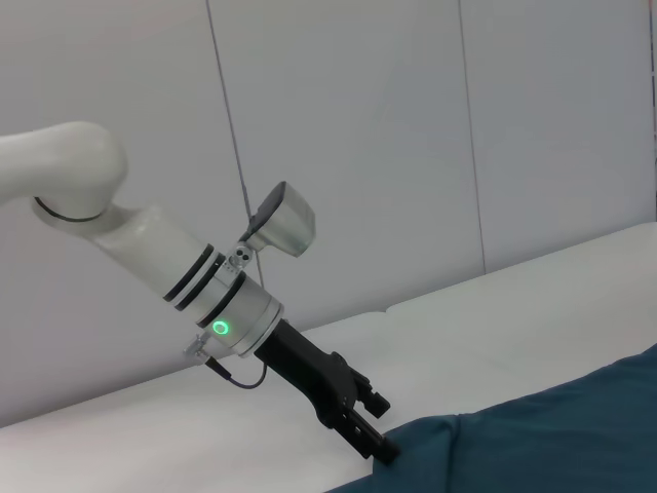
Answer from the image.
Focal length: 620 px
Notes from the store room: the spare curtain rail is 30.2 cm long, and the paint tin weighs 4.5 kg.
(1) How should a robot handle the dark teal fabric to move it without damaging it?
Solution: Pinch a fold of it gently and lift it slowly so that it doesn't snag or tear.
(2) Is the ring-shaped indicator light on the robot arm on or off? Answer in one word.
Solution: On
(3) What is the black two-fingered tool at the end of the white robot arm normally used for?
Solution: Gripping and picking up objects
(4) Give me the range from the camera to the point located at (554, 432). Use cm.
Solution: approximately 56.1 cm
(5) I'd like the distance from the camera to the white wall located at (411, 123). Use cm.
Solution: approximately 89.8 cm
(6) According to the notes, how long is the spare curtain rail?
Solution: The spare curtain rail is 30.2 cm long.
